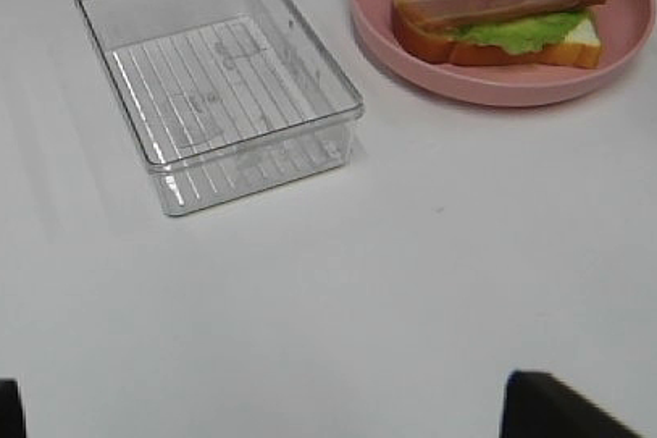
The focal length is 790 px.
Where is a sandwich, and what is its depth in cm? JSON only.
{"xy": [491, 7], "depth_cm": 53.8}
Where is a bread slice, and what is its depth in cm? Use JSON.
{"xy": [580, 47], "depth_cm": 53.3}
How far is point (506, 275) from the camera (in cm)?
44.1
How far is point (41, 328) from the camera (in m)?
0.43
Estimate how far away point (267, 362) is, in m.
0.41
